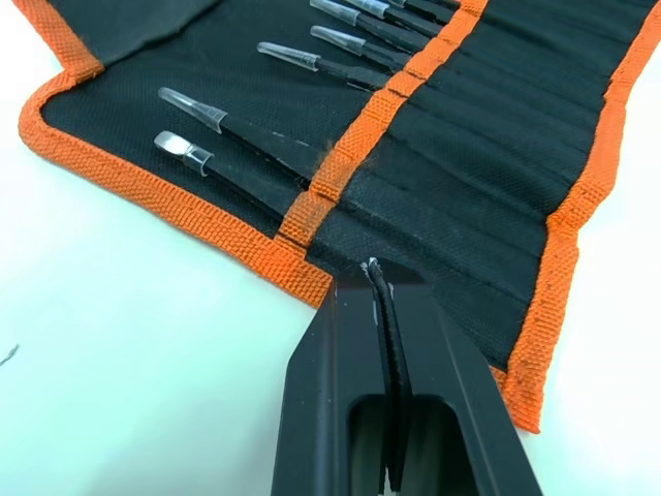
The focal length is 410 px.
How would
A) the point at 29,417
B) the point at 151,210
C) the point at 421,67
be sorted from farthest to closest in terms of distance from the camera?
the point at 421,67 → the point at 151,210 → the point at 29,417

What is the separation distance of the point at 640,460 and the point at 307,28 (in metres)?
0.173

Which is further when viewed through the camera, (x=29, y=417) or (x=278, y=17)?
(x=278, y=17)

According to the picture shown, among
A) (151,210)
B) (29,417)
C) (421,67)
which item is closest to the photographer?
(29,417)

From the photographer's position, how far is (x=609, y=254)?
0.121 m

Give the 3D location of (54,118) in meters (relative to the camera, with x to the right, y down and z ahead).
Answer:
(-0.086, -0.039, 0.124)

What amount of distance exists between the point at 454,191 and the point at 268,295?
66 millimetres

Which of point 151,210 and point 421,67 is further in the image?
point 421,67

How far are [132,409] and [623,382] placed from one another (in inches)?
4.82

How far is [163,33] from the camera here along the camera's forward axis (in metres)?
0.146

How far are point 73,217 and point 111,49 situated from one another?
0.212ft

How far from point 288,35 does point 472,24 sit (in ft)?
0.258

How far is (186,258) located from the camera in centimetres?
10.9

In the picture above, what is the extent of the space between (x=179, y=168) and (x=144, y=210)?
1.6 centimetres

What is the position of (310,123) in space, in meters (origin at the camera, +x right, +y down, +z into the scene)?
(-0.007, -0.040, 0.133)

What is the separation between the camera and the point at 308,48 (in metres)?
0.153

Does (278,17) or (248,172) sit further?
(278,17)

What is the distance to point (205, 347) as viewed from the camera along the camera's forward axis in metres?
0.099

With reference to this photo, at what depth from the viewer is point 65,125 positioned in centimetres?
12.2

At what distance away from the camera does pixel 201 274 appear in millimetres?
108

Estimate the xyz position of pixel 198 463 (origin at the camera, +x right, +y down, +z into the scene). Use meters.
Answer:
(-0.029, 0.048, 0.087)

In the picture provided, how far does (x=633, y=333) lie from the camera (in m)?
0.111

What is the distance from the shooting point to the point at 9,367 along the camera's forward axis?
9.4cm
